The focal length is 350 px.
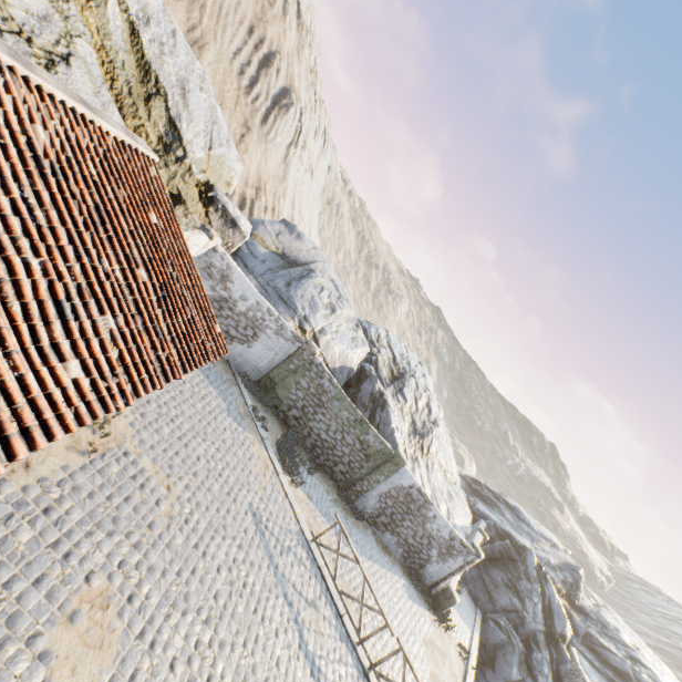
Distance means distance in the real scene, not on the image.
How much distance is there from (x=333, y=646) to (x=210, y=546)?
4469 mm

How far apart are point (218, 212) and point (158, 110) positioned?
3.62 metres

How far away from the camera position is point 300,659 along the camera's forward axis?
8.00m

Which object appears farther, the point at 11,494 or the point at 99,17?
the point at 99,17

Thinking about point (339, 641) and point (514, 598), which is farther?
point (514, 598)

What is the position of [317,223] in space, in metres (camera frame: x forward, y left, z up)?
(77.75, 5.24, 25.74)

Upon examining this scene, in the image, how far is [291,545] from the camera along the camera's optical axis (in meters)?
10.5

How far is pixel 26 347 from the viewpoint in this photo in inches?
127

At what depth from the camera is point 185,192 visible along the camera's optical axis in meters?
13.3

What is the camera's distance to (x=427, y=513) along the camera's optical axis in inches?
632

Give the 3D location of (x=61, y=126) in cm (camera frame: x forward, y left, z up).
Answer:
(477, 375, 287)

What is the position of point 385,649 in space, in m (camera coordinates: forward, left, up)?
(10.99, -1.40, -9.63)

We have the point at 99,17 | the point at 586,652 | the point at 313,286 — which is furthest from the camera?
the point at 586,652

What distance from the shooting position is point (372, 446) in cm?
1569

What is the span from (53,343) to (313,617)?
947cm

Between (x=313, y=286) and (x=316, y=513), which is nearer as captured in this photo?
(x=316, y=513)

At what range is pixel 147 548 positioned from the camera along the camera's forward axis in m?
6.71

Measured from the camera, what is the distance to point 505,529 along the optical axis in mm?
26186

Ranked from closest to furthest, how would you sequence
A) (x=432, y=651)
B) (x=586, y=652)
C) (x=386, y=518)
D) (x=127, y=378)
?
1. (x=127, y=378)
2. (x=432, y=651)
3. (x=386, y=518)
4. (x=586, y=652)

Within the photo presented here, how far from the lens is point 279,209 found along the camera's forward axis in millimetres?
37034

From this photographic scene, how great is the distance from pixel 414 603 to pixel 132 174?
58.2 ft

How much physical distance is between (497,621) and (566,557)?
13.1 meters

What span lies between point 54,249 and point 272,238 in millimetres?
15605
